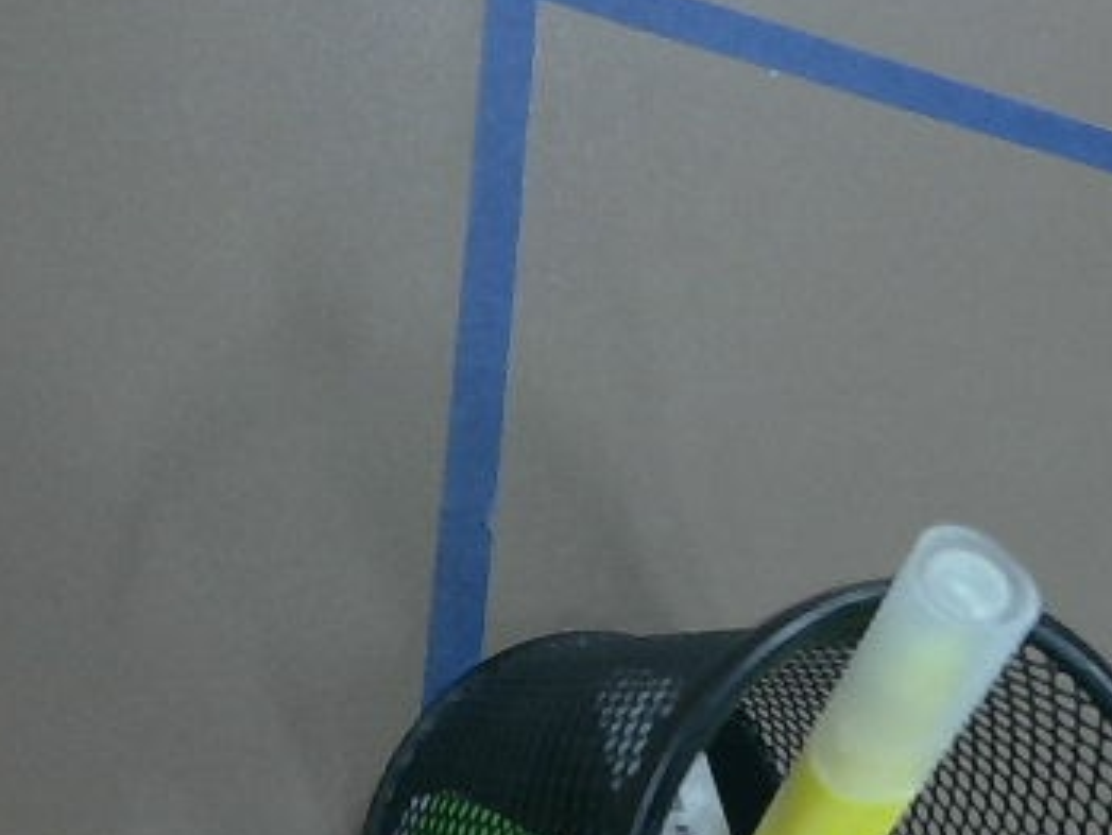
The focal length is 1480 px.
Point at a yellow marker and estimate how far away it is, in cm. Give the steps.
Position in the image: (957, 613)
Opposite edges: (822, 711), (925, 780)
Size in pixels = √((925 − 822)² + (780 − 711)²) = 124 px
True size ≈ 1.5 cm
Depth = focal length × true size ÷ size in pixels = 1480 × 1.5 ÷ 124 = 17.9 cm
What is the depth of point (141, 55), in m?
0.238
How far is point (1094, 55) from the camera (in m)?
0.345
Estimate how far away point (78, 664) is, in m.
0.223
